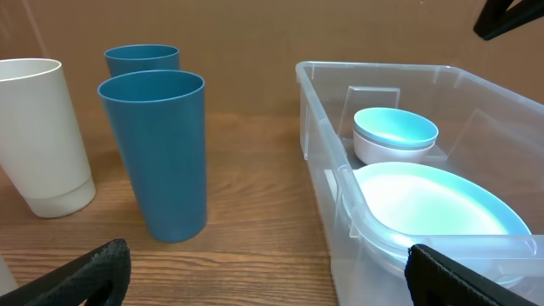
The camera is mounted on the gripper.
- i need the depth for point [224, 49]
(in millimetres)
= 544
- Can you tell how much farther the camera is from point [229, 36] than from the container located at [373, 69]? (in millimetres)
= 98
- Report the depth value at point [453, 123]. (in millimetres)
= 434
